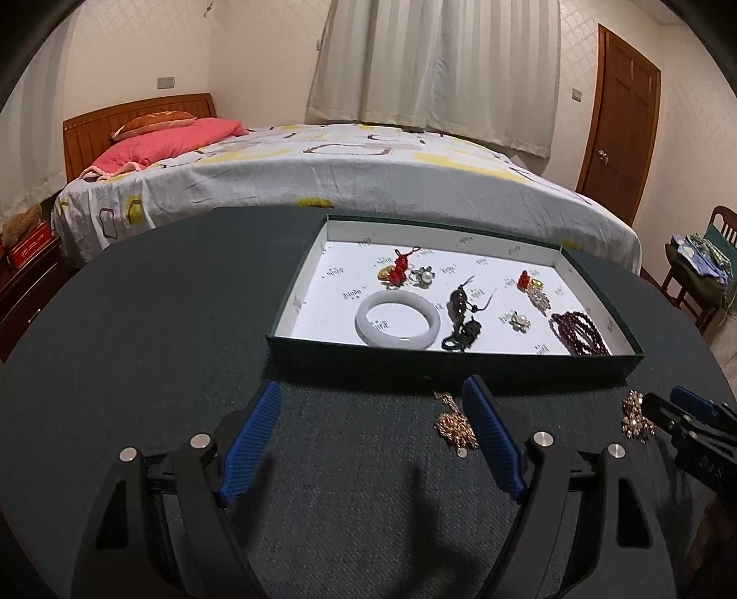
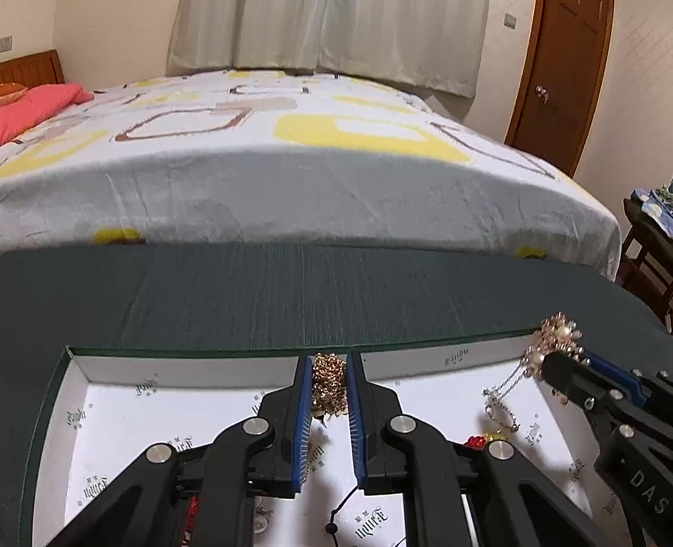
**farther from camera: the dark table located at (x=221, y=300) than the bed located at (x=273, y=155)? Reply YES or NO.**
NO.

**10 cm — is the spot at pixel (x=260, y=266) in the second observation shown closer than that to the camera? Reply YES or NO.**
NO.

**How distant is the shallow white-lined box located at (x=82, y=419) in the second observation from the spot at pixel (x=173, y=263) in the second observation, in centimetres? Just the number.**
19.0

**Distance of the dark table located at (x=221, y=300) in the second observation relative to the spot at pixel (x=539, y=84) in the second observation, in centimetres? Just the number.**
225.3

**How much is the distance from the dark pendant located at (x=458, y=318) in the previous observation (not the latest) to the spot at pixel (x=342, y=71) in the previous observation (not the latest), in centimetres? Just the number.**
190.9

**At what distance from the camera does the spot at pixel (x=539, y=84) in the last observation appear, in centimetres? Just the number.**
148.1

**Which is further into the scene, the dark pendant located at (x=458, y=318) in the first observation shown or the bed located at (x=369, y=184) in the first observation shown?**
bed

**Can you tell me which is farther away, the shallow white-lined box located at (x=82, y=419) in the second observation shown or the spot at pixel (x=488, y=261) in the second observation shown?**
spot at pixel (x=488, y=261) in the second observation shown

